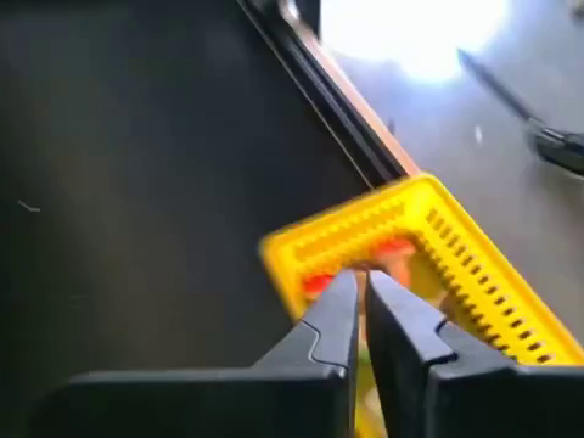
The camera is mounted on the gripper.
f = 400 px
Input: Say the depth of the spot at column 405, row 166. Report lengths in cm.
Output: Approximately 28.5 centimetres
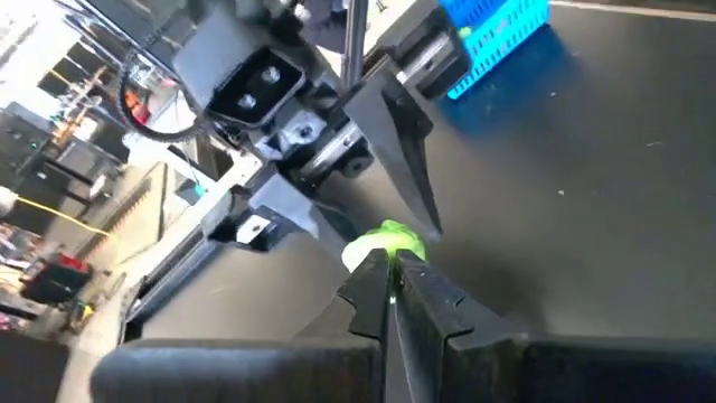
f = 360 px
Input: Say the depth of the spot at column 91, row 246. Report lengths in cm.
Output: Approximately 394.4 centimetres
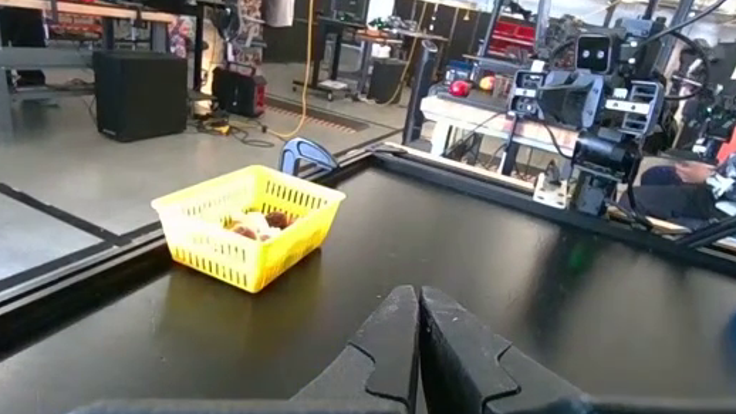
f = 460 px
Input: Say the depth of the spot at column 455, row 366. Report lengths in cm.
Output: Approximately 7.3 centimetres
